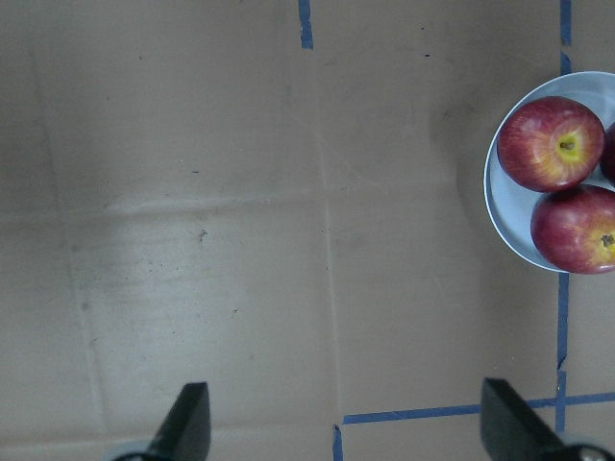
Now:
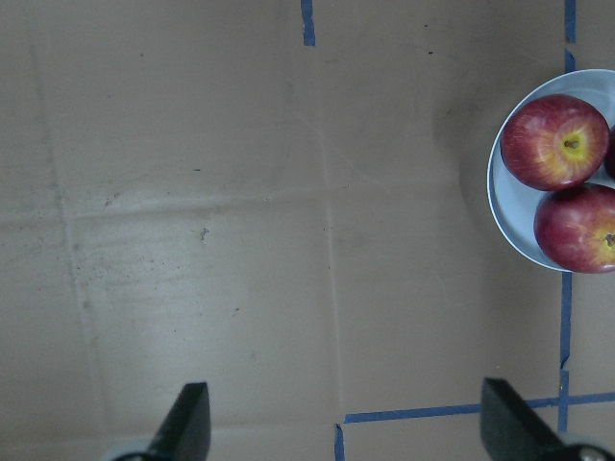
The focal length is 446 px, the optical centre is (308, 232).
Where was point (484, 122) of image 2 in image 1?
[481, 124]
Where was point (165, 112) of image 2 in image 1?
[164, 115]
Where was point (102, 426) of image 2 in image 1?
[101, 428]
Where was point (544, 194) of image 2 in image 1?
[540, 195]
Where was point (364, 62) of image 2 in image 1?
[362, 65]
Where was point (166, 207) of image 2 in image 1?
[165, 209]
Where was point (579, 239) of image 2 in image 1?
[576, 240]
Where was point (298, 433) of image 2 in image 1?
[296, 434]
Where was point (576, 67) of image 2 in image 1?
[571, 69]
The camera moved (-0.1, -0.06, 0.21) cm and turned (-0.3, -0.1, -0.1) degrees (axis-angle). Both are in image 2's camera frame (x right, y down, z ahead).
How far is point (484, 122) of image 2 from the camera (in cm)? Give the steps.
In image 1: (481, 124)
Lens distortion: small
Without the rotation = (481, 124) rotated by (0.3, 0.1, 0.1) degrees = (482, 122)
Parallax in x = 482 - 484 = -2 px, too small to triangulate
Estimated depth ≈ 41.3 cm
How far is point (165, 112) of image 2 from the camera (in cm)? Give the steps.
In image 1: (164, 115)
Lens distortion: small
Without the rotation = (164, 115) rotated by (0.3, 0.1, 0.1) degrees = (165, 112)
Parallax in x = 165 - 165 = 0 px, too small to triangulate
Estimated depth ≈ 41.1 cm
